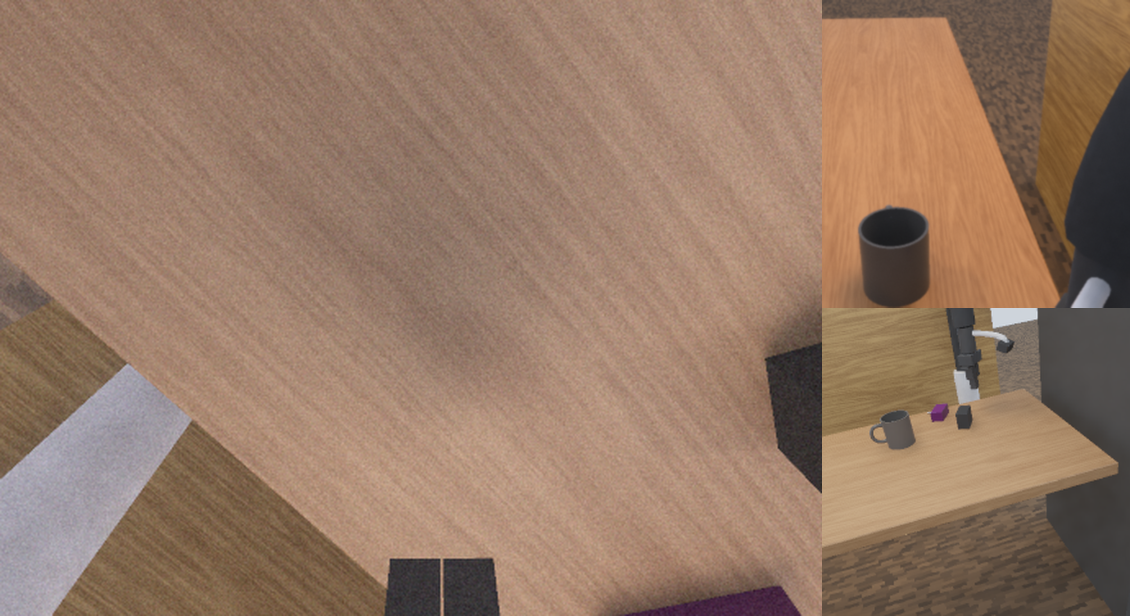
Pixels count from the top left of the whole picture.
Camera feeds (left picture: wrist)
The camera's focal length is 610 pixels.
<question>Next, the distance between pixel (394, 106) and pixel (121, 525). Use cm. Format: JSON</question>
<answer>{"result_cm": 53.0}</answer>
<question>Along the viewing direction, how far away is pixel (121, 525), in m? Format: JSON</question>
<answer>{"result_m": 0.555}</answer>
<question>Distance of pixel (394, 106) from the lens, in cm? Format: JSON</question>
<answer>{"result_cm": 16.0}</answer>
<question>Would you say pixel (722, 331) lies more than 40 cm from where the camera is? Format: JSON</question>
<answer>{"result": false}</answer>
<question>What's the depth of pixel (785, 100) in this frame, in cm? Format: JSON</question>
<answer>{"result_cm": 15.7}</answer>
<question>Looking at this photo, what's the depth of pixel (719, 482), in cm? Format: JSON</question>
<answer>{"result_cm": 19.6}</answer>
